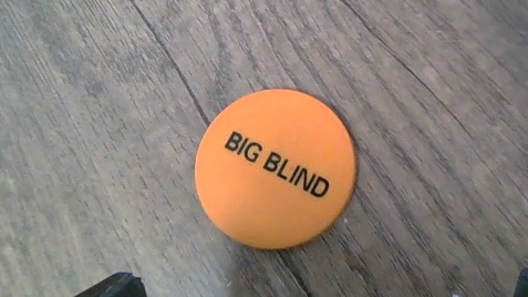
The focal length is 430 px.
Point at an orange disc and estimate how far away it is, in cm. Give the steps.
Position in the image: (276, 160)
Endpoints: (195, 175), (354, 162)
Apparent size = sqrt((354 - 195)^2 + (175 - 162)^2) = 160 px
Actual size ≈ 4.9 cm
Depth = focal length * actual size / apparent size = 430 * 4.9 / 160 = 13.2 cm
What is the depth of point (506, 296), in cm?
11.6
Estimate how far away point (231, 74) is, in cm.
14.2
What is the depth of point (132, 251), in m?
0.13
